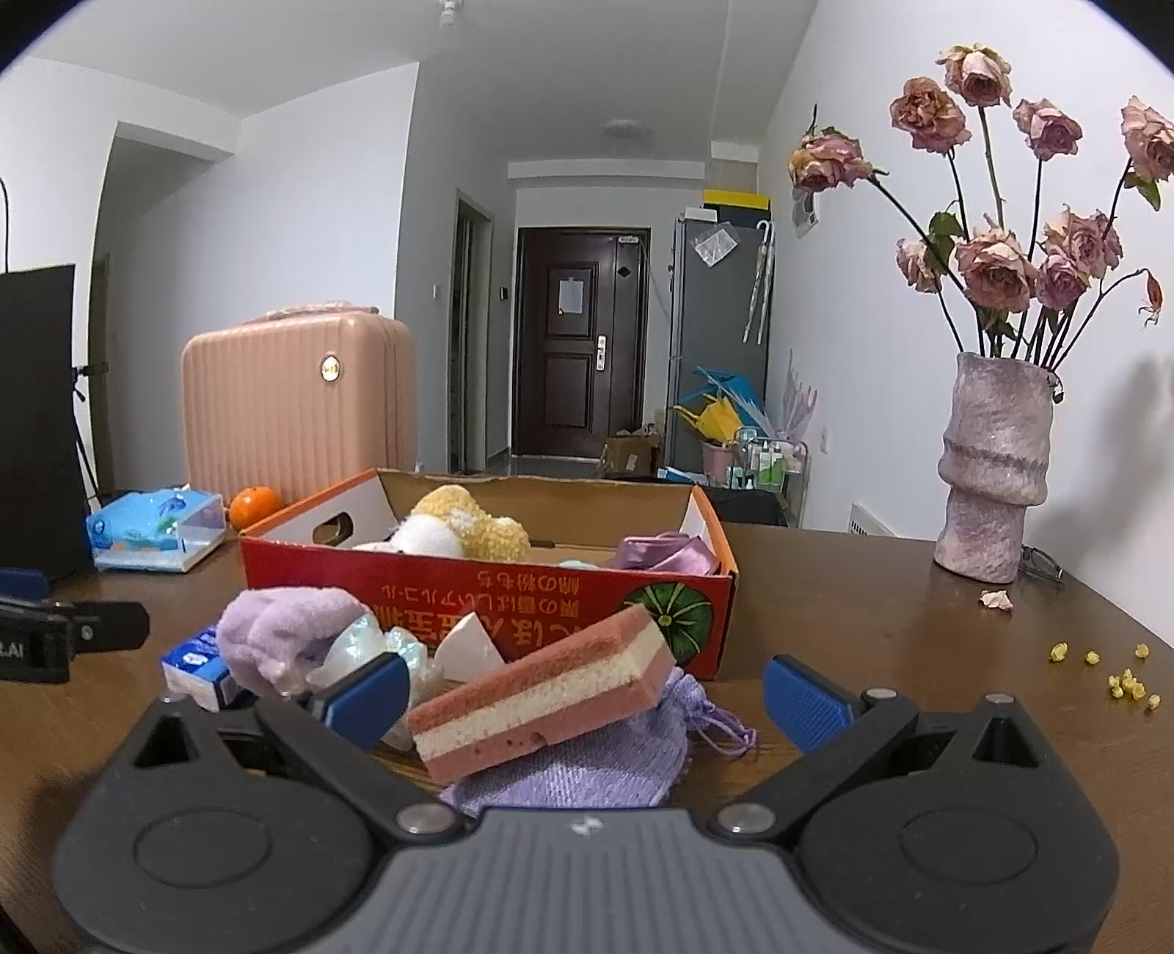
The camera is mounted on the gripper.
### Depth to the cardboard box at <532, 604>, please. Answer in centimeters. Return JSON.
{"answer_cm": 30.9}

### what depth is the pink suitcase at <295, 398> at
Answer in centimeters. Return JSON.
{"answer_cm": 53.0}

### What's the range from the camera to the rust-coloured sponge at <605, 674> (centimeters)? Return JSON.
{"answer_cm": 18.2}

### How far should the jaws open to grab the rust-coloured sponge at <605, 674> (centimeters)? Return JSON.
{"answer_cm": 3.3}

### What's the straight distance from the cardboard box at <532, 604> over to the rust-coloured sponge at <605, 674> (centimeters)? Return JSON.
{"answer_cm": 13.2}

